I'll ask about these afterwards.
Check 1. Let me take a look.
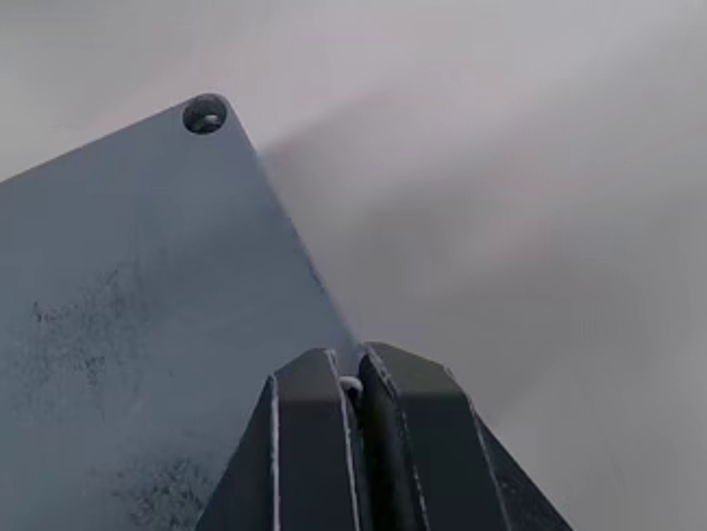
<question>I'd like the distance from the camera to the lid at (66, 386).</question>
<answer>About 11.5 cm</answer>
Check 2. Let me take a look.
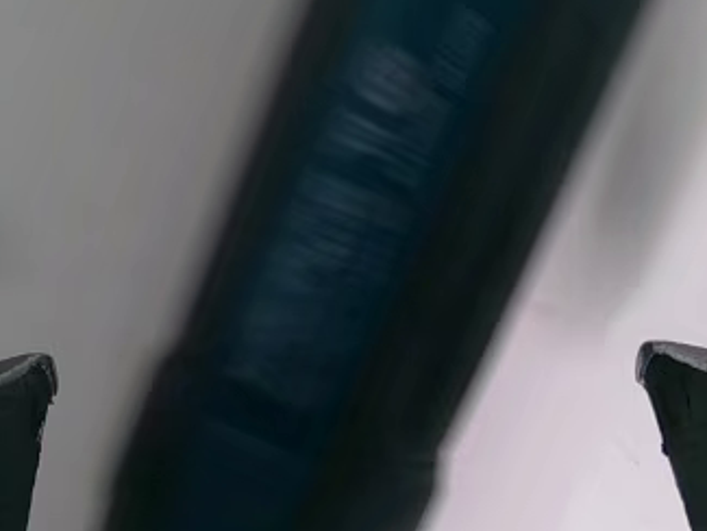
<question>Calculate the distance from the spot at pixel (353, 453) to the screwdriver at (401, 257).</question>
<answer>About 2.1 cm</answer>
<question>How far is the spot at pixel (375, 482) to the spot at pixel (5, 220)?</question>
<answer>About 6.0 cm</answer>
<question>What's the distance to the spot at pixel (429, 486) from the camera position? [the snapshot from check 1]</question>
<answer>About 6.8 cm</answer>
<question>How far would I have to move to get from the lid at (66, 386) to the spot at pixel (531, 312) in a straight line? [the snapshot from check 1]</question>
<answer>About 8.8 cm</answer>
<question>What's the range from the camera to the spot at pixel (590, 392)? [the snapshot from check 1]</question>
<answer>About 15.4 cm</answer>
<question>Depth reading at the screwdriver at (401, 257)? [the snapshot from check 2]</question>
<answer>About 8.2 cm</answer>
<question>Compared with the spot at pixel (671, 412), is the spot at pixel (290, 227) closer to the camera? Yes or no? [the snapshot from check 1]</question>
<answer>Yes</answer>
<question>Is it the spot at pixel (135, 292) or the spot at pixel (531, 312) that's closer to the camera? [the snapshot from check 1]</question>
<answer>The spot at pixel (135, 292)</answer>
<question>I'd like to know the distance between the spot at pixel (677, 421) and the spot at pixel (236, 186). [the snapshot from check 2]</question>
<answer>About 5.8 cm</answer>
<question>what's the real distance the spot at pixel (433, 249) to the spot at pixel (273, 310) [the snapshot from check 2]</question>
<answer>About 1.7 cm</answer>
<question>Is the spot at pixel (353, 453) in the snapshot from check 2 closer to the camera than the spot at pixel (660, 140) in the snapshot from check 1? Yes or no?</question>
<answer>Yes</answer>
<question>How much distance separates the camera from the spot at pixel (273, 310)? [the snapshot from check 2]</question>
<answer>About 8.5 cm</answer>
